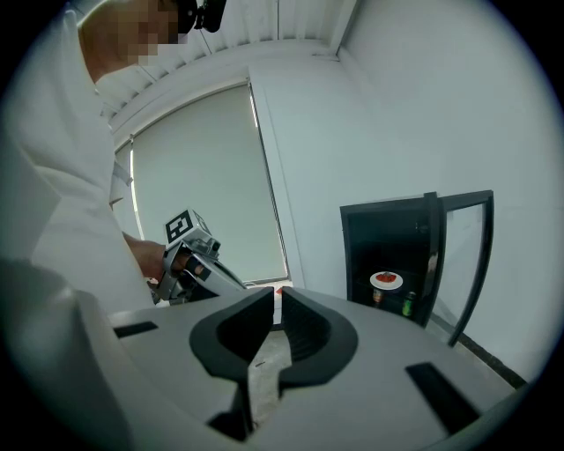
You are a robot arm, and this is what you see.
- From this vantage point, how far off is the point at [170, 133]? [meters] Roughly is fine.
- ~1.07 meters
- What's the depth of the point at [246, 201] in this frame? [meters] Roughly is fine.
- ~1.17 meters
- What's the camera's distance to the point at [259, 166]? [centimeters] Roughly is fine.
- ~114 centimeters
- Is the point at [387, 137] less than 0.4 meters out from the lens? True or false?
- false
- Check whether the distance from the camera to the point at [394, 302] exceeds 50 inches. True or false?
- false
